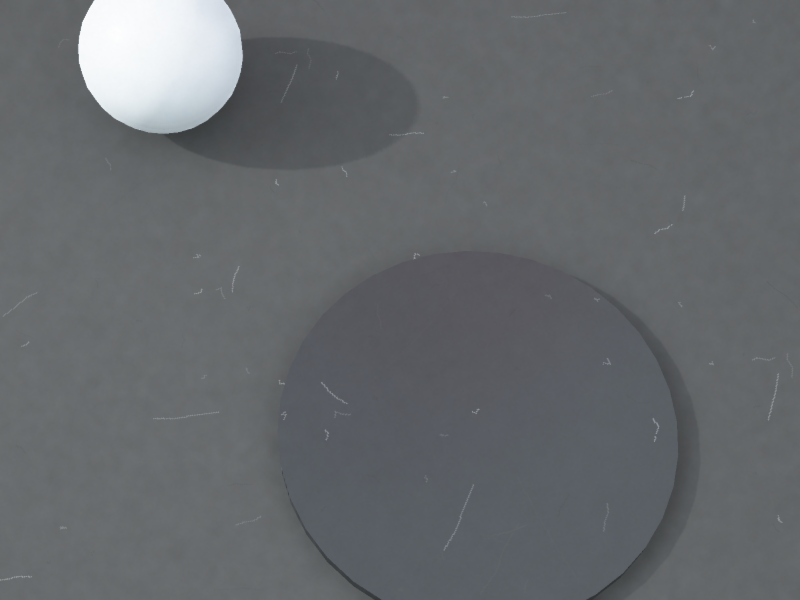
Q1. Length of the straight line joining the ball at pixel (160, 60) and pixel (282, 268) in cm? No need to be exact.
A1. approx. 6 cm

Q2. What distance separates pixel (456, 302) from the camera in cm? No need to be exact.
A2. approx. 38 cm

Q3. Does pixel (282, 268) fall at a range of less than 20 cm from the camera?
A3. no

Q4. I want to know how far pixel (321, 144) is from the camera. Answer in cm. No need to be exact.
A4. approx. 40 cm

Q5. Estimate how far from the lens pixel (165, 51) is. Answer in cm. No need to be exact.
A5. approx. 37 cm

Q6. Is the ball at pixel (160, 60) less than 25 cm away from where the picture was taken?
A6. no

